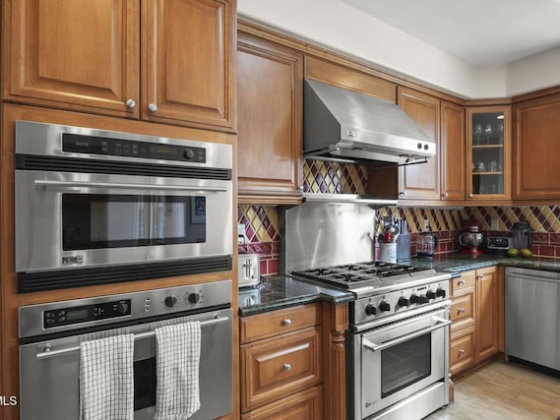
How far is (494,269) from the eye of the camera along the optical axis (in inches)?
121

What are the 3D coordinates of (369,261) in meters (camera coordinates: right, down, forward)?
(0.73, 0.42, 2.86)

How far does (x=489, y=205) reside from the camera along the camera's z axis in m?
3.30

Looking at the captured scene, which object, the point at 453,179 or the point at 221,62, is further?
the point at 453,179

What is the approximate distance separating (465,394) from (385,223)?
4.61 ft

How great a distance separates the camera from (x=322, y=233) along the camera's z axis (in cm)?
260

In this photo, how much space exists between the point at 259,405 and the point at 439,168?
2.40 metres

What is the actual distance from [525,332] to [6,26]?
3.84 meters

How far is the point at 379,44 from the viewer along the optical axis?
2.58 m

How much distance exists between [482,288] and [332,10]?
2.49 meters

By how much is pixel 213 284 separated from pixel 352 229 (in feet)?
4.89

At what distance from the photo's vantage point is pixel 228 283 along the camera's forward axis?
162 cm

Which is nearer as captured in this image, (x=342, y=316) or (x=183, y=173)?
(x=183, y=173)

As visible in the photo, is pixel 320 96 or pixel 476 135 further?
pixel 476 135

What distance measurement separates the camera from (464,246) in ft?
11.9

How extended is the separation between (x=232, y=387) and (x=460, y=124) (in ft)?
9.73

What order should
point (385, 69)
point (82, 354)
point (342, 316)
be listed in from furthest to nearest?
point (385, 69), point (342, 316), point (82, 354)

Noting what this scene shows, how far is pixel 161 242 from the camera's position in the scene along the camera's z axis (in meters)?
1.46

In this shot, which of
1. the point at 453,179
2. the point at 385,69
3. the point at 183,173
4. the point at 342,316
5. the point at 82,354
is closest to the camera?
the point at 82,354

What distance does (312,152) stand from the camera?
226 cm

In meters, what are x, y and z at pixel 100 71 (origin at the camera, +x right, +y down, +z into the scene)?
(-0.67, -0.52, 1.34)

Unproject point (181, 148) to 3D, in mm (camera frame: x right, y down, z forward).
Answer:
(-411, -259, 1497)

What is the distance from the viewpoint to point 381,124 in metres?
2.31
